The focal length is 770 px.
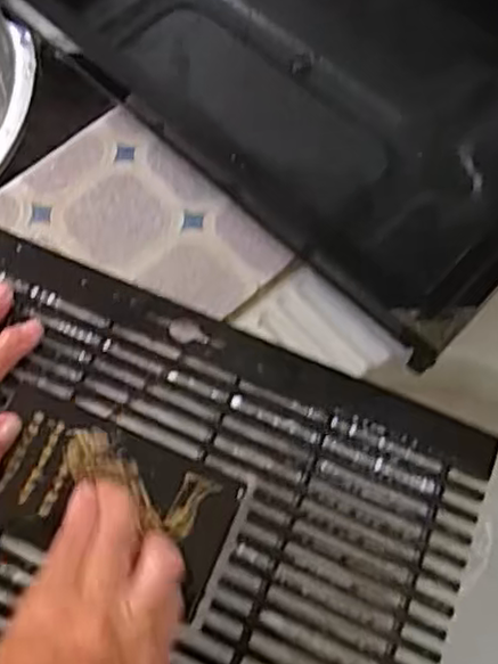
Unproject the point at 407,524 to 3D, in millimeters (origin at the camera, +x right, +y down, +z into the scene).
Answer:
(87, 104, 447)

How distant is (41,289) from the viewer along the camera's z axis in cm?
49.4

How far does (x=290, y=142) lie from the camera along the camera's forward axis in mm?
530

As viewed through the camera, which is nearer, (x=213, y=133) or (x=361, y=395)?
(x=361, y=395)

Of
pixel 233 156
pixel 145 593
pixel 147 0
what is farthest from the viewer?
pixel 147 0

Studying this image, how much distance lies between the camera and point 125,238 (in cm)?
51.3

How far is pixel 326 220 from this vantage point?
50.3 cm

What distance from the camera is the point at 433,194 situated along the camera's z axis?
51.2cm

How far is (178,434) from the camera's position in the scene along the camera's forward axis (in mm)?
464

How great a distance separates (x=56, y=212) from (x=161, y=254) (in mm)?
84

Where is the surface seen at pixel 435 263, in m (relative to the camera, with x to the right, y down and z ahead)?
(0.113, -0.043, 0.470)

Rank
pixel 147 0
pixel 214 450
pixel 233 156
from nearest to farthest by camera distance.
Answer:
pixel 214 450 < pixel 233 156 < pixel 147 0

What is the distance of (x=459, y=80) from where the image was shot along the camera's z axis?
535 millimetres

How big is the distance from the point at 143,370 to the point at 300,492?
118 mm

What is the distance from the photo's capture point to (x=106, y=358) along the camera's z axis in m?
0.48

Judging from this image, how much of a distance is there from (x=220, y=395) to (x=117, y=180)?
172 mm

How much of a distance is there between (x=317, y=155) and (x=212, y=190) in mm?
78

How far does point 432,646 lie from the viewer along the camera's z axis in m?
0.43

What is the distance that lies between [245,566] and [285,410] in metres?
0.09

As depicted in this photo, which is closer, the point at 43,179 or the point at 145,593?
the point at 145,593

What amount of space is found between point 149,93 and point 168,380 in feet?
0.71

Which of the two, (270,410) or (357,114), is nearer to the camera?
(270,410)

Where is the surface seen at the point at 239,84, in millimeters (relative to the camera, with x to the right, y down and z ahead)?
(-7, -185, 553)
